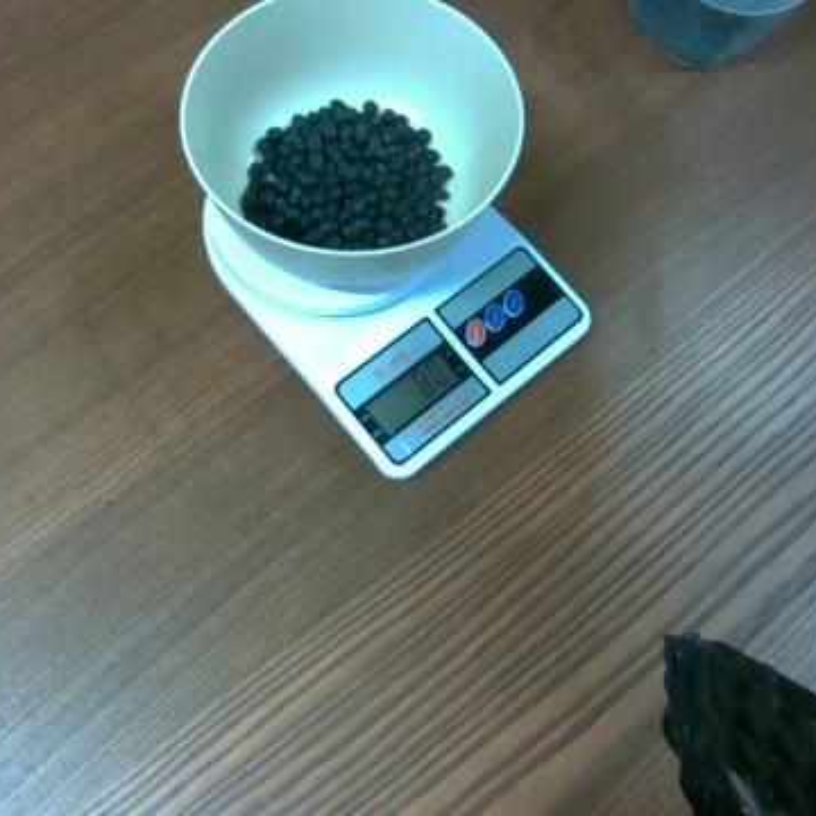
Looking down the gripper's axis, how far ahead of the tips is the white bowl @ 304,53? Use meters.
Looks like 0.375 meters.
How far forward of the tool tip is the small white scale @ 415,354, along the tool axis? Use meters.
0.300 meters or so.
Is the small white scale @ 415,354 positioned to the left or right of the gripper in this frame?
Right.
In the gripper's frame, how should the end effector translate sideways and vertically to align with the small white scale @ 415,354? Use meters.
Move 0.042 meters to the right and 0.076 meters down.
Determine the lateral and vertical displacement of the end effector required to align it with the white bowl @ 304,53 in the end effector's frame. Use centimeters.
To line the gripper up with the white bowl @ 304,53 in its own frame, it should move 1.9 centimeters to the left and 7.1 centimeters up.
